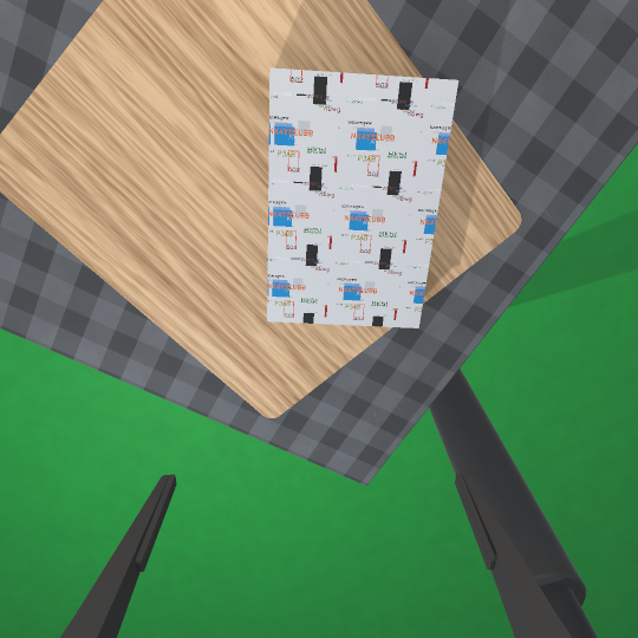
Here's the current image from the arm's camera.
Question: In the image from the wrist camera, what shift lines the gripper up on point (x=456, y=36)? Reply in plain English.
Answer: Depth aside, aligning with point (x=456, y=36) needs a move of 9.6 cm to the right and 15.8 cm up.

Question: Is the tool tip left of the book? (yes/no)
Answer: yes

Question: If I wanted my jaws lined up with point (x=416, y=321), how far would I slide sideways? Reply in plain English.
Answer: Taken left-right from the claw, point (x=416, y=321) is located 8.0 cm to the right.

